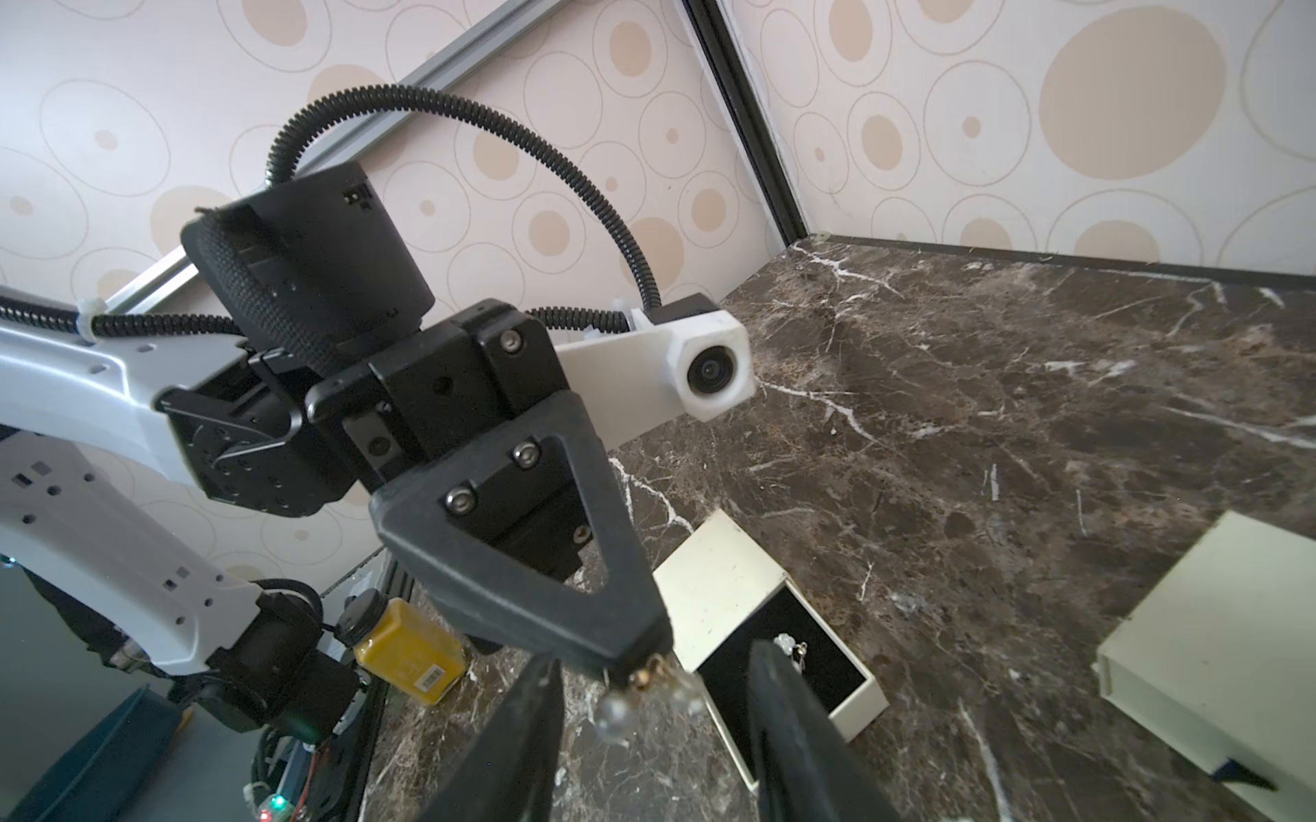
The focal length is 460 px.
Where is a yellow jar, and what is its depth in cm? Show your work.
Location: (399, 643)
Opposite edges: (348, 606), (451, 684)
Size in the image = sqrt((451 - 348)**2 + (684 - 606)**2) = 129 px
Real size ~ 10.9 cm
Distance from the camera = focal length * real size / size in the image = 460 * 10.9 / 129 = 38.9 cm
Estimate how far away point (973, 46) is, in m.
0.379
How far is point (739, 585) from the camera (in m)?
0.281
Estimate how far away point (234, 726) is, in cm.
40.0
